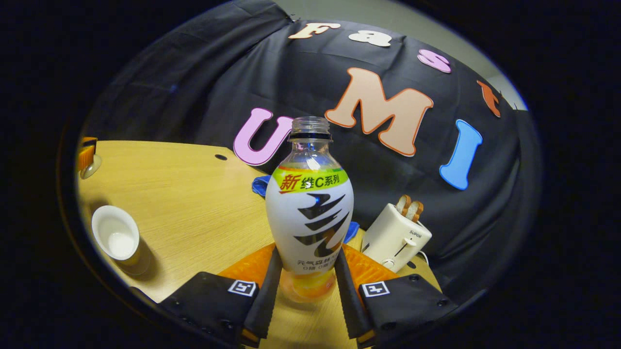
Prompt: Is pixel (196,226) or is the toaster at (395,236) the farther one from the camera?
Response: the toaster at (395,236)

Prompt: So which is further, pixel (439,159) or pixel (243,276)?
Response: pixel (439,159)

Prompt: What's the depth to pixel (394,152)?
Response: 53.0 cm

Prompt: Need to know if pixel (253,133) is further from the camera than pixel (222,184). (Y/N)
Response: Y

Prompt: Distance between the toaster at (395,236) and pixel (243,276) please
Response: 33.7 cm

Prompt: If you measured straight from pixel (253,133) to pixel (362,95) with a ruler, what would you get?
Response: 53.9 cm

